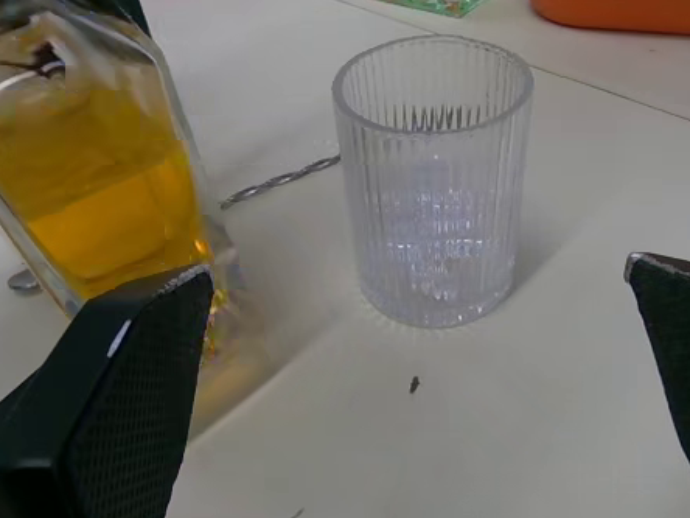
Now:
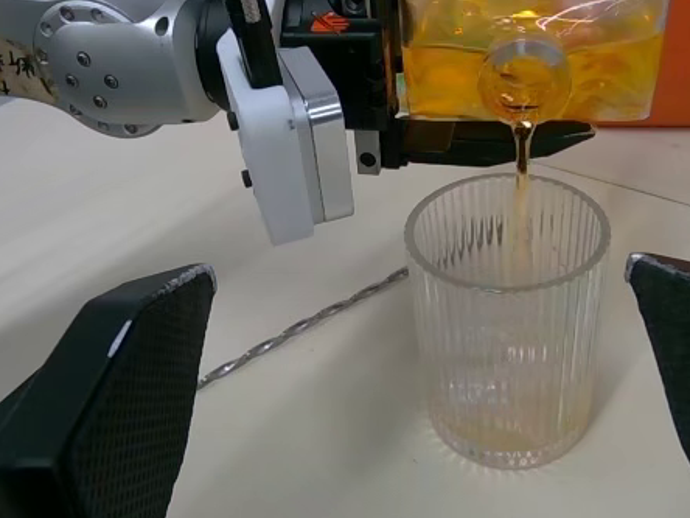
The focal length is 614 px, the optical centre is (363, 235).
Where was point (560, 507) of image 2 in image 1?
[473, 366]
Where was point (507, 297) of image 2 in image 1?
[423, 144]
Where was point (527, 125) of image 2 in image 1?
moved
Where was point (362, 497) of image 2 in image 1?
[290, 347]
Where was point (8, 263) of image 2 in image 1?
out of view
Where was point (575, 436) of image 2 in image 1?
[498, 304]
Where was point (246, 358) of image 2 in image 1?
hidden
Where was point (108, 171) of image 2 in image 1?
hidden
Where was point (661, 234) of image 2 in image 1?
[620, 132]
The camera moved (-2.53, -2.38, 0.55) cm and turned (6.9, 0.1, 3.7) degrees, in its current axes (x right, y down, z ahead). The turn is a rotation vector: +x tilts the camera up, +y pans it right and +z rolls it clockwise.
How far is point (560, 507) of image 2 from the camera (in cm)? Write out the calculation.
In image 1: (473, 366)
Lens distortion: small
With the camera's turn undone = (473, 366) rotated by (-6.9, -0.1, -3.7) degrees = (486, 438)
Shift in x = 486 - 560 = -74 px
Pixels from centre = 486 - 363 = 123 px
Depth = (focal length * move right - pixels from centre * move ahead) / shift = (614 * (-2.53) - 123 * 0.55) / (-74) = (-1553.42 - 67.65) / (-74) = -1621.07 / (-74) = 21.9 cm
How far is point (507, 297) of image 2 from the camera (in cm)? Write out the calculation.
In image 1: (423, 144)
Lens distortion: small
With the camera's turn undone = (423, 144) rotated by (-6.9, -0.1, -3.7) degrees = (418, 215)
Shift in x = 418 - 507 = -89 px
Pixels from centre = 418 - 363 = 55 px
Depth = (focal length * move right - pixels from centre * move ahead) / shift = (614 * (-2.53) - 55 * 0.55) / (-89) = (-1553.42 - 30.25) / (-89) = -1583.67 / (-89) = 17.8 cm
